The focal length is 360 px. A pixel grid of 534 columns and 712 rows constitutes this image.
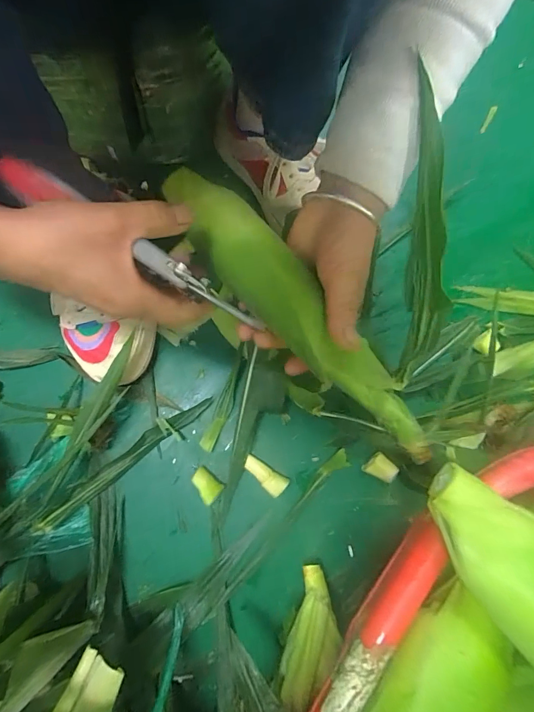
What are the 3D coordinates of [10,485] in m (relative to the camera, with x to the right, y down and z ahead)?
(-0.295, 0.149, 0.409)

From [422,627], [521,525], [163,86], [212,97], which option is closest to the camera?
[521,525]

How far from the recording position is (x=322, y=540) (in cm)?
41.4

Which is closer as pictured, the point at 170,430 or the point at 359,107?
the point at 359,107

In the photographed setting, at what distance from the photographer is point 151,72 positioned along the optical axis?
0.372 m

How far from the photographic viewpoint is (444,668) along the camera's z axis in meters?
0.199

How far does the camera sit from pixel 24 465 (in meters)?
0.423

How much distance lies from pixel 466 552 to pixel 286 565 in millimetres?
264

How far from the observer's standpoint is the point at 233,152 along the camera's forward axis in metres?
0.454

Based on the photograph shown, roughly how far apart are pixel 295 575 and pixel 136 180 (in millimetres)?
528

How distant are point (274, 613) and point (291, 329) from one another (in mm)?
334

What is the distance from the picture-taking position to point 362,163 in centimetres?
25.9

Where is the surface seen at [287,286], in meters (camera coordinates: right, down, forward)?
(0.015, -0.050, 0.265)

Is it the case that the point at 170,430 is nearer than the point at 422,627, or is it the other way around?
the point at 422,627

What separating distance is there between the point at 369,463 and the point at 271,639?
0.715ft

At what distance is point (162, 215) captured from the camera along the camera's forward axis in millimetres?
228

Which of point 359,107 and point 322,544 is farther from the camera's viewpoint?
point 322,544

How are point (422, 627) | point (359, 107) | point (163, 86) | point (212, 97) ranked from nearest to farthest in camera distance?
1. point (422, 627)
2. point (359, 107)
3. point (163, 86)
4. point (212, 97)

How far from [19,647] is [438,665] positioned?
0.333 meters

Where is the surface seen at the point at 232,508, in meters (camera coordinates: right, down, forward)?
(-0.040, 0.177, 0.419)

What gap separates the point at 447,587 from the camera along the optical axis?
233 millimetres

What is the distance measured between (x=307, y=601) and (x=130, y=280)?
0.347 metres

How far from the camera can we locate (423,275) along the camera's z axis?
27.3cm
